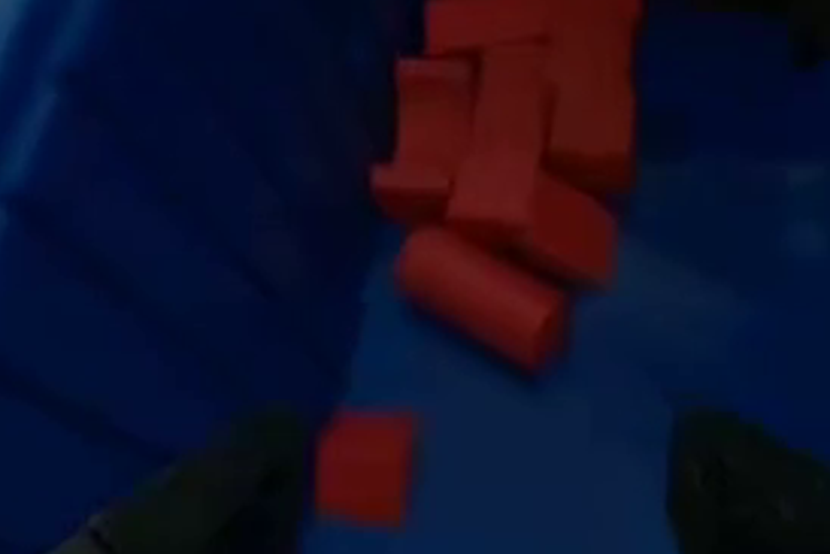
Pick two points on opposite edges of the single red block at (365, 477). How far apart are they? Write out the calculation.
Real span ≈ 4.0 cm
Edge pixels: (365, 413), (365, 525)
Span in pixels = 525 - 413 = 112 px
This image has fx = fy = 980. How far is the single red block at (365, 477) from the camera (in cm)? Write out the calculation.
Depth = focal length × real span / span in pixels = 980 × 4.0 / 112 = 35.0 cm
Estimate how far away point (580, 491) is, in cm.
33.1
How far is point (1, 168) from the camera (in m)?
0.206
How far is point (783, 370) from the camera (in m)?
0.331
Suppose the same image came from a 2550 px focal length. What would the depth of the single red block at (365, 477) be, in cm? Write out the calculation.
Depth = focal length × real span / span in pixels = 2550 × 4.0 / 112 = 91.1 cm
